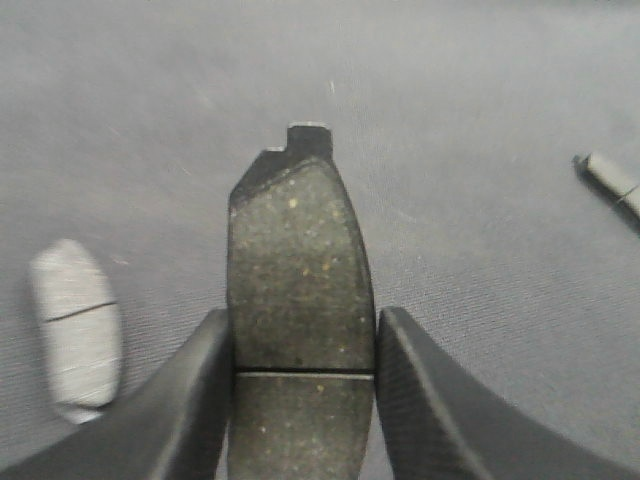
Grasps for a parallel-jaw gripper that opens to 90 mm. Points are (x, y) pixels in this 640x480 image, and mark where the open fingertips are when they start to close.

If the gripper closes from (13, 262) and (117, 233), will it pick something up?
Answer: No

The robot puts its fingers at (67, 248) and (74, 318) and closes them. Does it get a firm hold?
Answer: No

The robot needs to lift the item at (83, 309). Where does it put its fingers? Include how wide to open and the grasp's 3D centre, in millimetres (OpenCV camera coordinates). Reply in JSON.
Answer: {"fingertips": [[25, 339], [139, 307]], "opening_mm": 59, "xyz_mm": [-125, 58, 282]}

